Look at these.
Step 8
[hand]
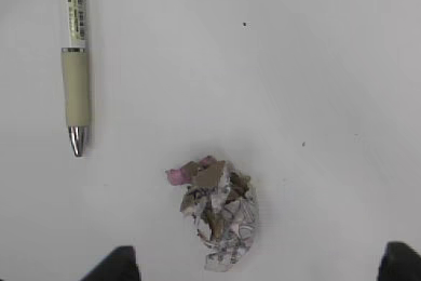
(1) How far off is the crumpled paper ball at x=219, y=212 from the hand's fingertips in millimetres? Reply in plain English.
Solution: Straight-line range from the fingertips to the crumpled paper ball at x=219, y=212: 147 millimeters.
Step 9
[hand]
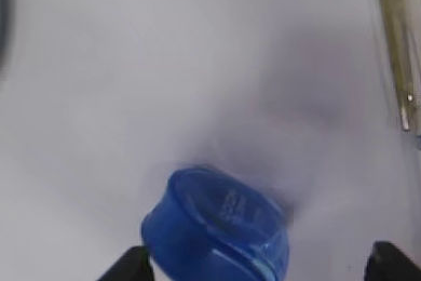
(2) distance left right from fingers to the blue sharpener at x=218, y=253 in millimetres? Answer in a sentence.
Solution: The horizontal offset in the image from the tool tip to the blue sharpener at x=218, y=253 is 9 millimeters left.
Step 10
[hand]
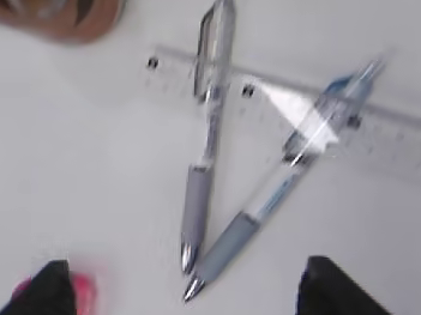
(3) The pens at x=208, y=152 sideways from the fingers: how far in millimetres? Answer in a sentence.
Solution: Relative to the jaws, the side-to-side position of the pens at x=208, y=152 is 15 millimeters right.
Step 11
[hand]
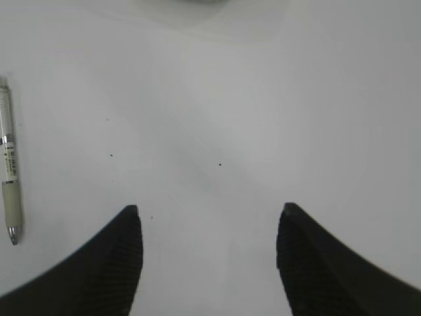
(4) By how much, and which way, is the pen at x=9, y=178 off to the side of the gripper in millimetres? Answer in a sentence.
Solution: The lateral shift required before the jaws line up with the pen at x=9, y=178 is 171 millimeters left.
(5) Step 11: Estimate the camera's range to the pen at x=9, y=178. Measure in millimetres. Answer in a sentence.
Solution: The pen at x=9, y=178 is at a depth of 282 millimeters.
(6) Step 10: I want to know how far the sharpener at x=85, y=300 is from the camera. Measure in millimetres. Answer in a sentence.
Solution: Judging by eye, the sharpener at x=85, y=300 is 304 millimeters from the camera.
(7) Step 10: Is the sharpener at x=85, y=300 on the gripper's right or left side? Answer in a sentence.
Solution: The side of the gripper that the sharpener at x=85, y=300 is on is the left.
